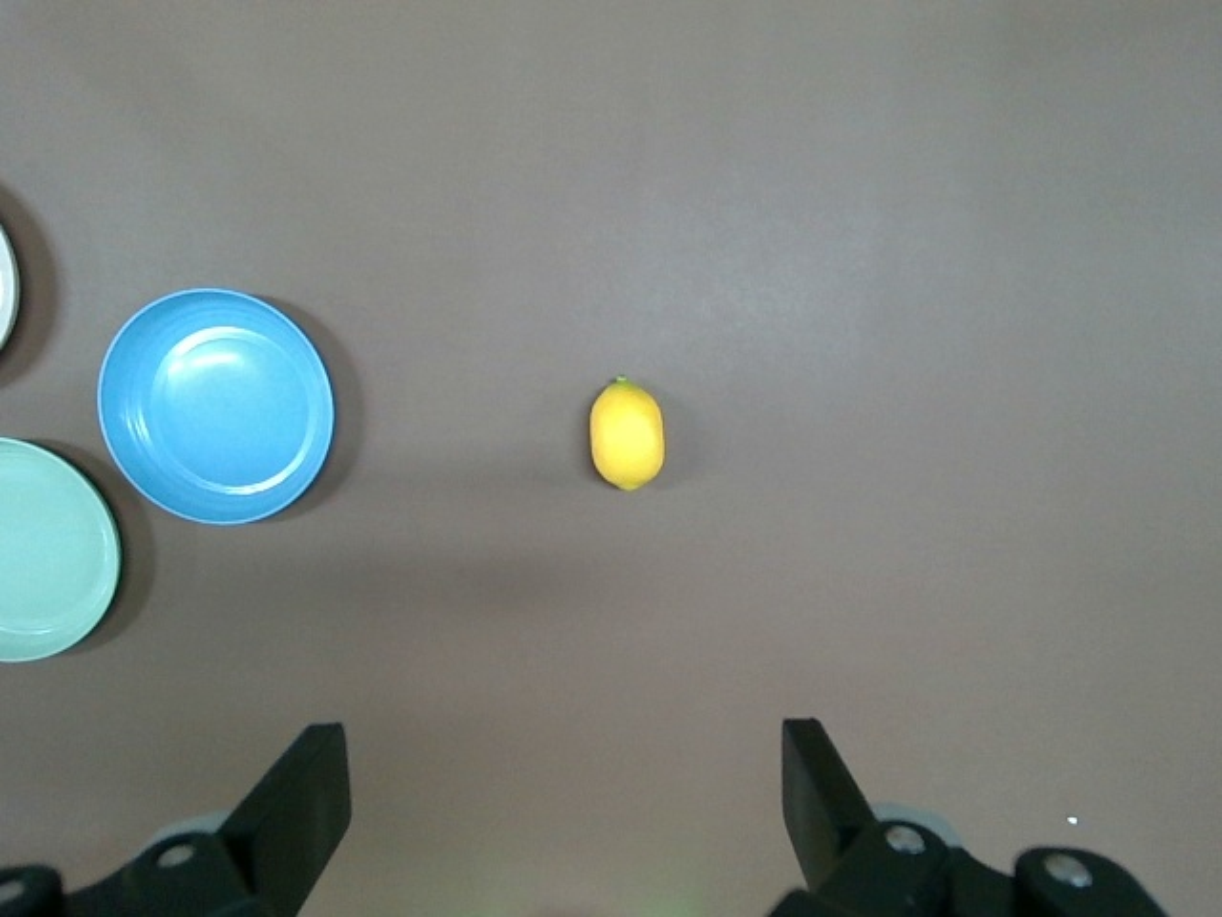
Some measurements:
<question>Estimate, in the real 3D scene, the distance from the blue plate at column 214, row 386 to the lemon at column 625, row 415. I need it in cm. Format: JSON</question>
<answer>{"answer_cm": 35.6}</answer>
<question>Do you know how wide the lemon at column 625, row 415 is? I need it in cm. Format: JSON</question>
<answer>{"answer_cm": 5.6}</answer>
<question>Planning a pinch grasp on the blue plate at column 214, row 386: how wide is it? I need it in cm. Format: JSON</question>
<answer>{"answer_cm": 19.8}</answer>
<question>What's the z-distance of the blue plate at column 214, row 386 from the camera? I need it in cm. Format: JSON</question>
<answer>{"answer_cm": 62.9}</answer>
